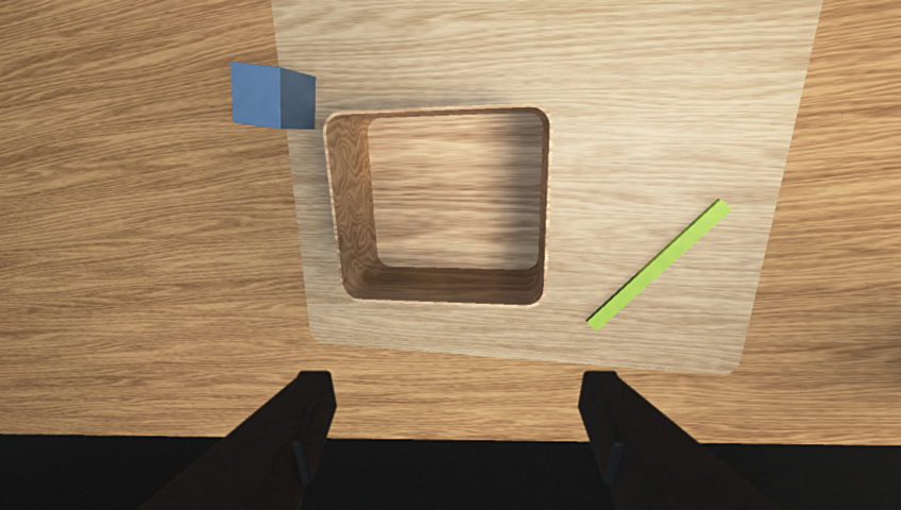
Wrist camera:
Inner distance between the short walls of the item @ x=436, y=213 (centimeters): 13.7 cm
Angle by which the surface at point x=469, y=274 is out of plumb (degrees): 0 deg
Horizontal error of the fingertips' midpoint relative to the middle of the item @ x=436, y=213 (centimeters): 4.0 cm
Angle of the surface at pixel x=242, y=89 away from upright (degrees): 90 deg
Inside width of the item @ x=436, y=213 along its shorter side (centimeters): 12.3 cm
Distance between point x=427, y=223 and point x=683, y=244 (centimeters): 19.9 cm
